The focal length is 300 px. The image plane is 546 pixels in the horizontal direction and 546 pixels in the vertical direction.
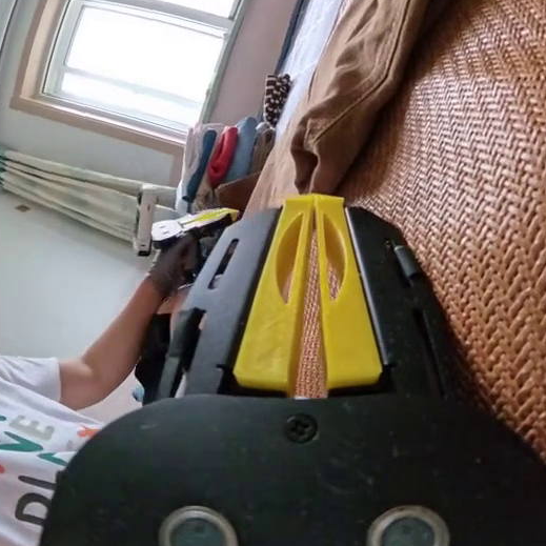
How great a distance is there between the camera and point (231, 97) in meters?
1.901

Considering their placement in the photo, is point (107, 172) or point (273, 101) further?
point (107, 172)

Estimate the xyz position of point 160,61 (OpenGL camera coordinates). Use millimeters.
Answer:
(-1035, 1688, -1999)

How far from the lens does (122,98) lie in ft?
6.984

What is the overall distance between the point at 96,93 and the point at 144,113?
1.691ft

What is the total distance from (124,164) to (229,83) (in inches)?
41.42

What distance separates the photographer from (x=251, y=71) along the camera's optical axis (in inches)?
71.02

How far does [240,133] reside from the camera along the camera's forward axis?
2.912ft

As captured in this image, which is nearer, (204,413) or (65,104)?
(204,413)

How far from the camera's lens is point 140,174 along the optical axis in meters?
2.174

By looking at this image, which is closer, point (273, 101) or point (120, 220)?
point (273, 101)

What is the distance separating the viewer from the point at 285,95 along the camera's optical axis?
3.057ft

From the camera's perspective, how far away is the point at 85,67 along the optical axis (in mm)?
1945

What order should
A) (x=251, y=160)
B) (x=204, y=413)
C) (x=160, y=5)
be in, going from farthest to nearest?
(x=160, y=5) > (x=251, y=160) > (x=204, y=413)

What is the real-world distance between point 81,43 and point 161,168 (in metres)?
1.465

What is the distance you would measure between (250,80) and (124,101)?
1198 millimetres

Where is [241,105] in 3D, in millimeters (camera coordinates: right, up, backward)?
(-267, 1196, -1933)

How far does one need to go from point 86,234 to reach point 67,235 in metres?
0.165

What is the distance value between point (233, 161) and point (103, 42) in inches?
91.39

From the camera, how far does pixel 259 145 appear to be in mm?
917

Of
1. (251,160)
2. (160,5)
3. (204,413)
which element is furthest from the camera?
(160,5)

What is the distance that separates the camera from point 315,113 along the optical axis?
0.670 ft

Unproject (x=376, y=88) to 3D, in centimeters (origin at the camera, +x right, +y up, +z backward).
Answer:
(7.0, 12.7, -17.0)
